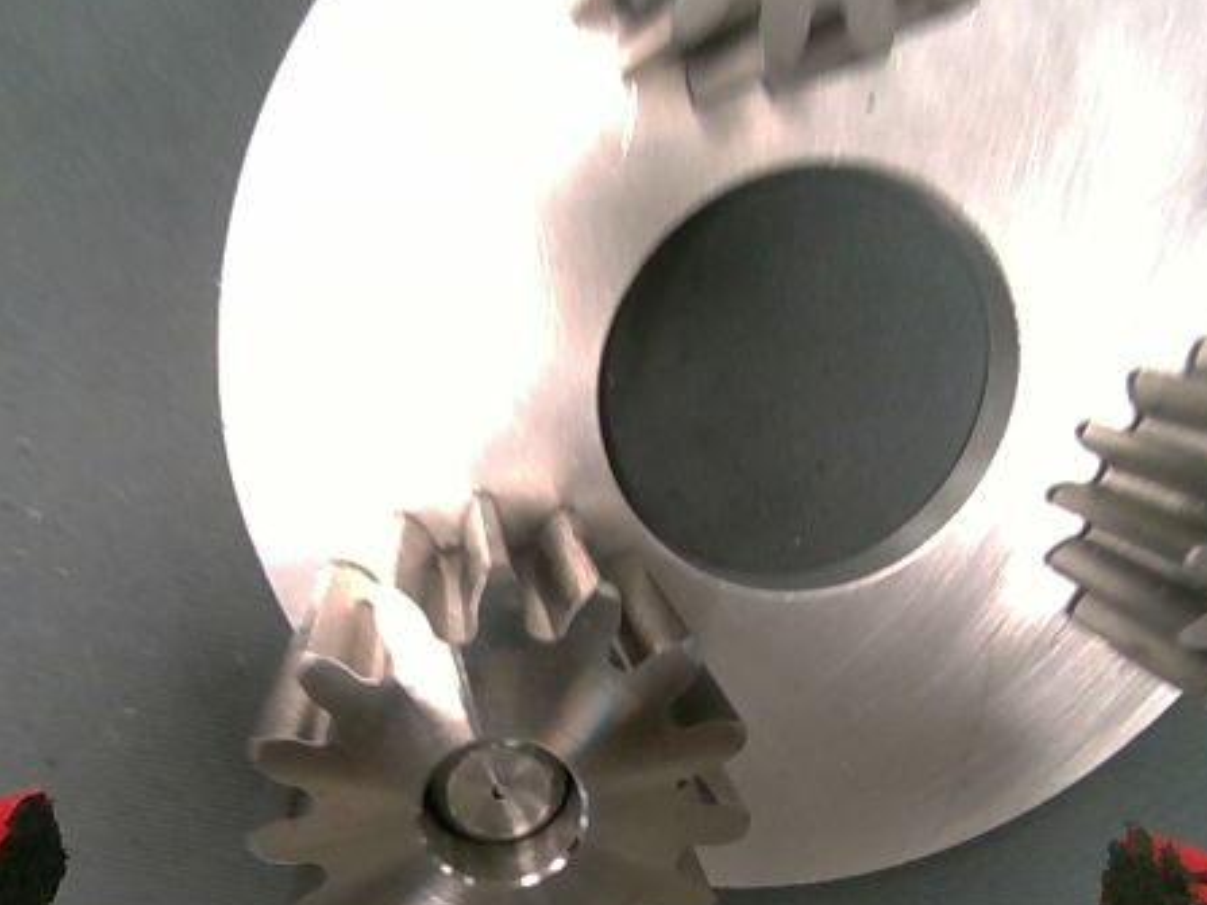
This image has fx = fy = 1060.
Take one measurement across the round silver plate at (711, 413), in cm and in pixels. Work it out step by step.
True span: about 11.0 cm
Endpoints: (225, 413), (1124, 413)
Span in the image = 1124 - 225 = 899 px
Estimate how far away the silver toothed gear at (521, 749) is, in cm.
10.5
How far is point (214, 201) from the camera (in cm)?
12.1
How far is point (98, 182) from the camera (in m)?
0.120
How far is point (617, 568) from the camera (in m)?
0.127
